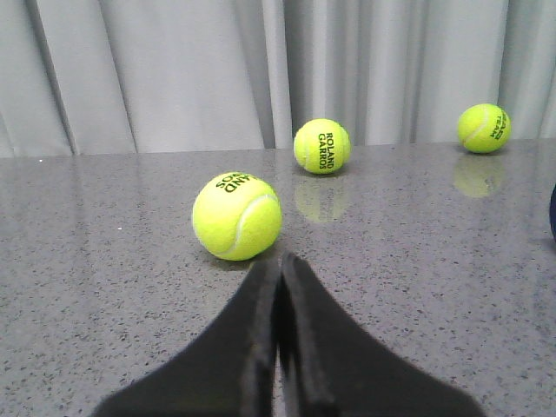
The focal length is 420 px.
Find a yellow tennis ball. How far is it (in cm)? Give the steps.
Location: (236, 215)
Opposite edges: (199, 240), (273, 191)
Apparent size = sqrt((273 - 199)^2 + (240 - 191)^2) = 89 px
Real size ≈ 6.6 cm
Depth = focal length * real size / apparent size = 420 * 6.6 / 89 = 31.1 cm
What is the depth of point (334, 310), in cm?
8.9
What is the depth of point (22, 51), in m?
0.609
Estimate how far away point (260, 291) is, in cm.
9.9
